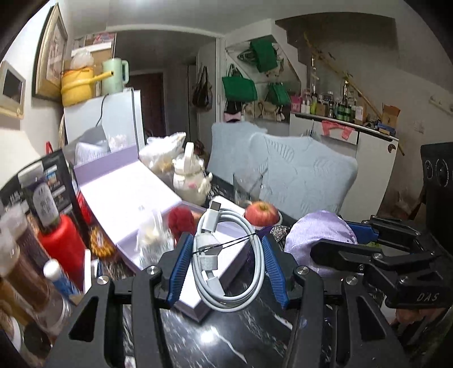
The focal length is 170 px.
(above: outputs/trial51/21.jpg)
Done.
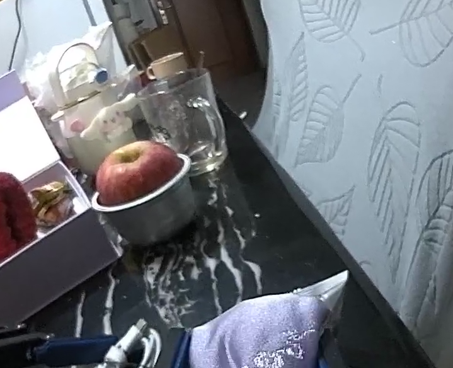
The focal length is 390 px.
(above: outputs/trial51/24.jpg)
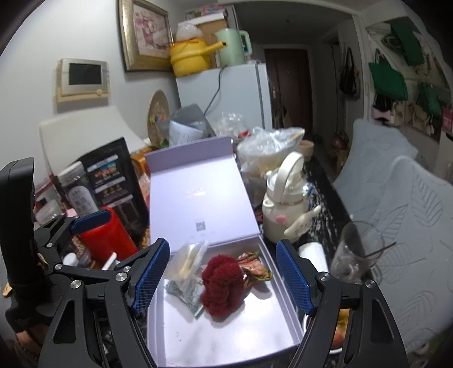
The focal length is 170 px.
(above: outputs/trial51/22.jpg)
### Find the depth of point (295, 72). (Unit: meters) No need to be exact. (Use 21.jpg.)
1.5 meters

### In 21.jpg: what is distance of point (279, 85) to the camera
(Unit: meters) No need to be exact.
2.2 meters

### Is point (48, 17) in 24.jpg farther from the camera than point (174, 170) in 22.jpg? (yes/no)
yes

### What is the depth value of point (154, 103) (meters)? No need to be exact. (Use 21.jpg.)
3.3 meters

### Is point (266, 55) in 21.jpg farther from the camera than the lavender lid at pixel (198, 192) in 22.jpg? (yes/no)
yes

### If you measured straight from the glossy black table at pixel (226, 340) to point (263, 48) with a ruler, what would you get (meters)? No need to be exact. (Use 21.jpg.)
2.7 meters

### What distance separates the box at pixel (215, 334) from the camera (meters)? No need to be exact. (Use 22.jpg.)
0.2 meters

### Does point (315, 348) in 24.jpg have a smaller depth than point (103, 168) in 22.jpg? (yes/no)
yes

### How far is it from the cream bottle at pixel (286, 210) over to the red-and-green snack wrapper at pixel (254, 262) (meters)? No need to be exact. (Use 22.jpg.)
0.1 meters

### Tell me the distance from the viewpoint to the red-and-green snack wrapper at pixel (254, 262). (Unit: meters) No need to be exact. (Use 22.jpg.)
0.3 meters

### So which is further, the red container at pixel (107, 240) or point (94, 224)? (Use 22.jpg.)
the red container at pixel (107, 240)

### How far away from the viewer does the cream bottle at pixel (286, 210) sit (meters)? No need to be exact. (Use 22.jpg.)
0.3 meters

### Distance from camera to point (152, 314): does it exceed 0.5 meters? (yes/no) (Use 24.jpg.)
no

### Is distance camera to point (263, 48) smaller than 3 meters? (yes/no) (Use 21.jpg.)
yes

